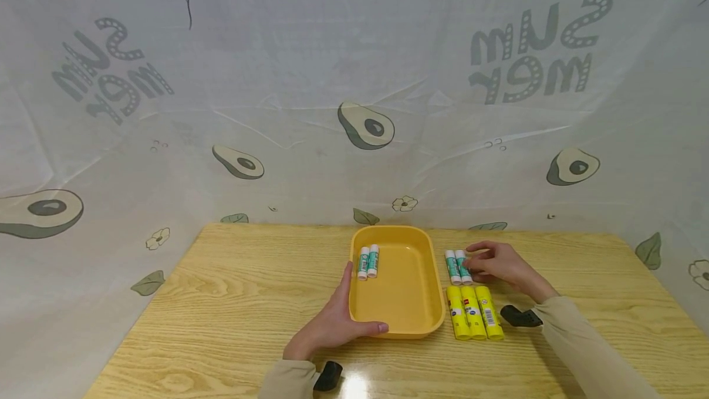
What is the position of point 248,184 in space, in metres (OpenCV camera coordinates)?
(-0.234, -0.038, 0.609)

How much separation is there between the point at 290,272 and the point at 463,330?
34.9 cm

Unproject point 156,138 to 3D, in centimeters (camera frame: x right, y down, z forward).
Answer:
(-37.2, -12.7, 51.5)

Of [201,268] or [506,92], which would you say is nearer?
[506,92]

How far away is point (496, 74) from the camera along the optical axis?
38.0 centimetres

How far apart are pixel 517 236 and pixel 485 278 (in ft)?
0.52

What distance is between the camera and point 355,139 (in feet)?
1.56

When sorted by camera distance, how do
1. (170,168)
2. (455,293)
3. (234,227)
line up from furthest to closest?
(234,227) > (170,168) > (455,293)

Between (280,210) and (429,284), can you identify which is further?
(280,210)

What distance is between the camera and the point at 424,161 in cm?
50.5

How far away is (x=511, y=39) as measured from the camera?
1.137ft

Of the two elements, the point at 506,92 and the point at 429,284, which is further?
the point at 429,284

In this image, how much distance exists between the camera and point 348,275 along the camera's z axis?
50.5cm

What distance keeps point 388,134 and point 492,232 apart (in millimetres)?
372

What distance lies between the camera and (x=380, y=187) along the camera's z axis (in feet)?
1.85

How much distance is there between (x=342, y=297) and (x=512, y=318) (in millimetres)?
267

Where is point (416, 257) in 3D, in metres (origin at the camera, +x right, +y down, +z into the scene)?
(0.134, 0.138, 0.608)

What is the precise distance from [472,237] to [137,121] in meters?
0.70

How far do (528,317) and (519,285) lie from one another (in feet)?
0.17

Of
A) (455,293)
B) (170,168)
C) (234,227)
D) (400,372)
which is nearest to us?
(400,372)

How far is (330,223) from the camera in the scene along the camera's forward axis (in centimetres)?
69.0

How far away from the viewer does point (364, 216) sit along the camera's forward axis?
0.65 metres

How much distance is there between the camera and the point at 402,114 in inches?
17.15
